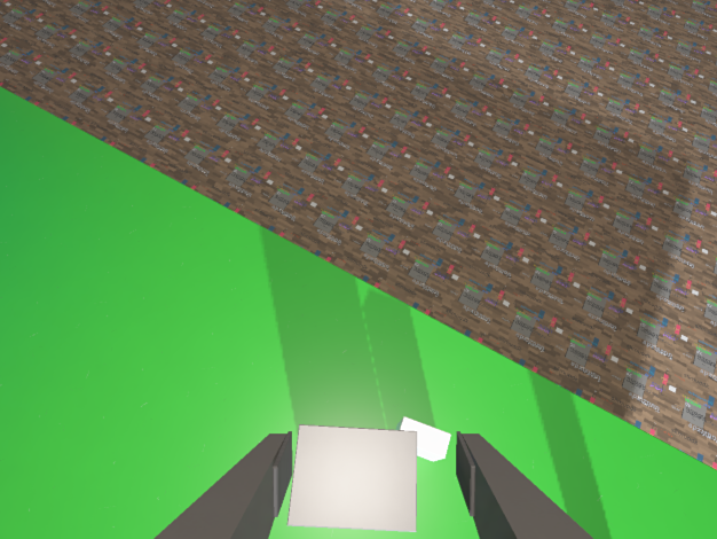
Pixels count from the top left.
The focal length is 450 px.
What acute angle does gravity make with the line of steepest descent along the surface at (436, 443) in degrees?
90°
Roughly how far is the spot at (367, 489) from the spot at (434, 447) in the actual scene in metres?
0.187m
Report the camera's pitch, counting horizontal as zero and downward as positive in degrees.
65°
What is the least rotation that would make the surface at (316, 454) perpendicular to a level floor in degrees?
90°
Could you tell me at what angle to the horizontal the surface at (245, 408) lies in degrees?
0°
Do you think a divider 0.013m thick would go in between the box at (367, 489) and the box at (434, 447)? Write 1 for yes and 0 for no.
0
